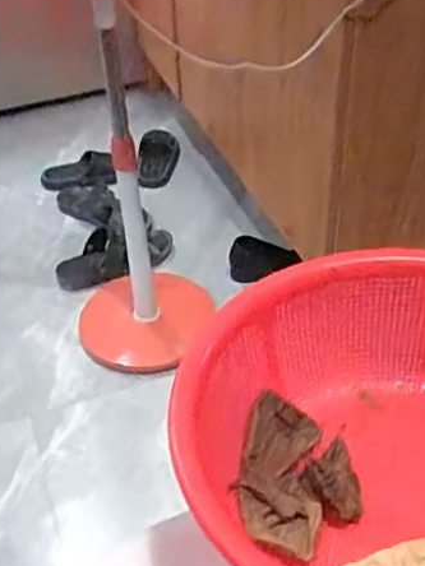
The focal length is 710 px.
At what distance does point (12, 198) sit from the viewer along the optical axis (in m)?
1.97

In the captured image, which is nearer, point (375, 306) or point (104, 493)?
point (375, 306)

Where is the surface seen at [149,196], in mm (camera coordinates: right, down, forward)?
(-166, -227, 1907)

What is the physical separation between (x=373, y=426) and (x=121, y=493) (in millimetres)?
745

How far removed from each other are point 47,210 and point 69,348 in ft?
1.88

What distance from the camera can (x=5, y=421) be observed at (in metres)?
1.33

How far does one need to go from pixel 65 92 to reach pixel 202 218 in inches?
24.16

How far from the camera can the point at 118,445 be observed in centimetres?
126.9

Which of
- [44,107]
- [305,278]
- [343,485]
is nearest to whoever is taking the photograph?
[343,485]

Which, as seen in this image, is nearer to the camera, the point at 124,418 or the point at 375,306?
the point at 375,306

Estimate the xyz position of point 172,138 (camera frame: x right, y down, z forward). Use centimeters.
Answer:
(-11.1, -40.5, 202.7)

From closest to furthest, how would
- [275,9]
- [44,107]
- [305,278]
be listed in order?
[305,278], [275,9], [44,107]

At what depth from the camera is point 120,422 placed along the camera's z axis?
4.227 feet

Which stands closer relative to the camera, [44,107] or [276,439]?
[276,439]

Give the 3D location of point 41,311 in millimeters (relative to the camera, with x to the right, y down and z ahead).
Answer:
(-360, 61, 1500)

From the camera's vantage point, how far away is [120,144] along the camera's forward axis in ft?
4.16

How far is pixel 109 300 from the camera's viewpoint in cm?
157.0

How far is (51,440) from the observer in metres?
1.28

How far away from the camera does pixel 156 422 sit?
1276mm

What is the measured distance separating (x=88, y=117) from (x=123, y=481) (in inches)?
47.69

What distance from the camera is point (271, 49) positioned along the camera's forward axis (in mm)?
1073

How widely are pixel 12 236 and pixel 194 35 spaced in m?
0.93

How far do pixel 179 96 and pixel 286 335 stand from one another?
4.896 feet
